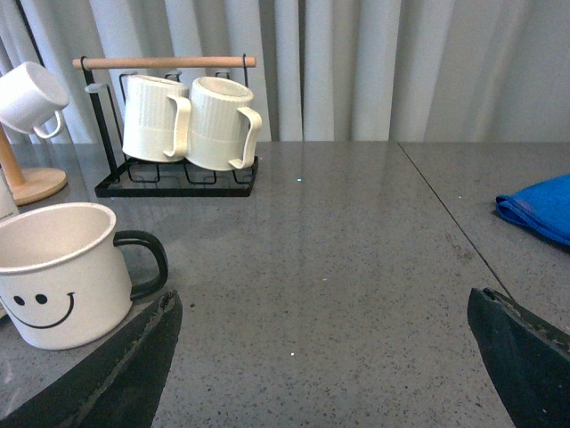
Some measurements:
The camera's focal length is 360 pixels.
**Question:** Which is further off, the spot at pixel [167, 359] or the spot at pixel [373, 347]?
**Answer:** The spot at pixel [373, 347]

**Question:** Calculate the distance from the blue cloth near [544, 209] to the spot at pixel [20, 203]. Don't guess: give 'missing' if it isn't shown.
**Answer:** 0.682 m

**Question:** Which of the two, the cup near [53, 276] or the spot at pixel [376, 162], is further from the camera? Don't guess: give 'missing' if it isn't shown.
**Answer:** The spot at pixel [376, 162]

**Question:** Depth of the spot at pixel [118, 51] from the viewer?
**Answer:** 0.625 m

